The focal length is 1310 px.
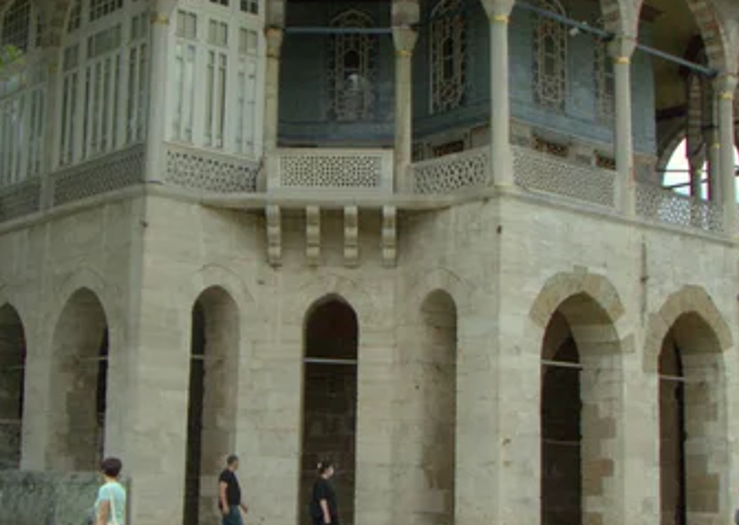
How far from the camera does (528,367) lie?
1795 cm

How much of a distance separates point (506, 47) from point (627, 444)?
19.7ft

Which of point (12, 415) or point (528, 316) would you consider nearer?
point (528, 316)

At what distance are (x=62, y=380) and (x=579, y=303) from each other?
7868 millimetres

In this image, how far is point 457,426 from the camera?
18060 millimetres

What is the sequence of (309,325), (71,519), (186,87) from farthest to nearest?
(309,325)
(186,87)
(71,519)

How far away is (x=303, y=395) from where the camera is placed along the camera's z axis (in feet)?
67.5

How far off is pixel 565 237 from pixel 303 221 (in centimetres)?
380

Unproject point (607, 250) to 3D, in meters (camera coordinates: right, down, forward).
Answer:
(3.51, -0.18, 19.38)

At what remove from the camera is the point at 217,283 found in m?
18.7

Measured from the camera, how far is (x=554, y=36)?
21812 mm

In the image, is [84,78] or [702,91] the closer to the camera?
[84,78]

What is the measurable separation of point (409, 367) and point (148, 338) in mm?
3692

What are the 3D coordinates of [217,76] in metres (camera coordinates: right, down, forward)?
(-2.25, -2.75, 19.28)

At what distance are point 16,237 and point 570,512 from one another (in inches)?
421

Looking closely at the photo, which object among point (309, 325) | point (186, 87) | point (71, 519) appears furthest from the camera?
point (309, 325)

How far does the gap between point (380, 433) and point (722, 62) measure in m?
8.88

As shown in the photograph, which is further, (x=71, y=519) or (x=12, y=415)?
(x=12, y=415)

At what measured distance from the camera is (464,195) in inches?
726

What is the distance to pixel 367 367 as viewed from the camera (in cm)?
1896

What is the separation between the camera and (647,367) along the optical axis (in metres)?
19.7

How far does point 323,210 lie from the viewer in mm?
19025

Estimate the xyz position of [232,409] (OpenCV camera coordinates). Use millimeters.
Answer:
(-1934, 2071, 18624)
